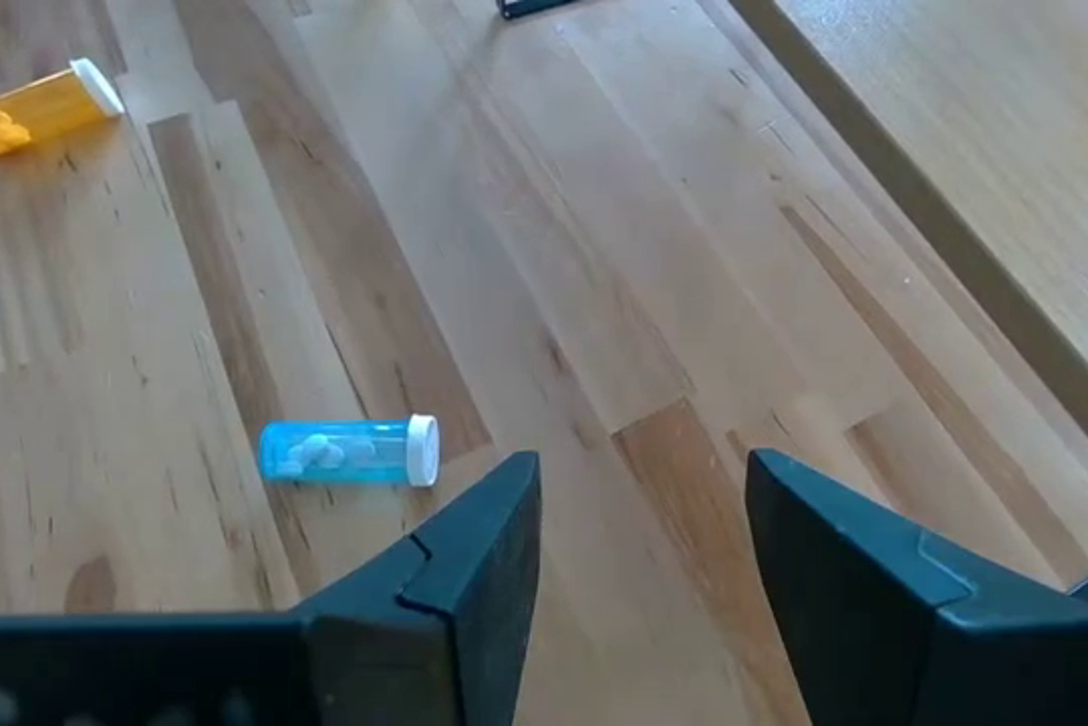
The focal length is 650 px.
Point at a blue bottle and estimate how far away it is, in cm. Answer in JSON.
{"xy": [335, 452], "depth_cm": 24.5}
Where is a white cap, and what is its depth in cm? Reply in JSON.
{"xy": [422, 432], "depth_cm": 24.4}
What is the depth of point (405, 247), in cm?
30.4
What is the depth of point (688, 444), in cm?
27.2
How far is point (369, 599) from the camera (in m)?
0.06
